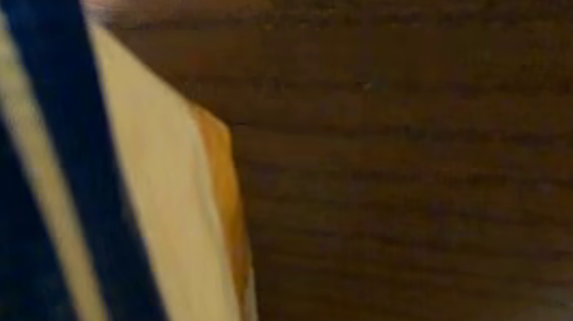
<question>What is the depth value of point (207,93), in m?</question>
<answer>0.09 m</answer>
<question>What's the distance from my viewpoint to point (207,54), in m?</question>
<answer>0.09 m</answer>
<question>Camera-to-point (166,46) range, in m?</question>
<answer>0.09 m</answer>
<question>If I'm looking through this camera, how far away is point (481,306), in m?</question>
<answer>0.09 m</answer>
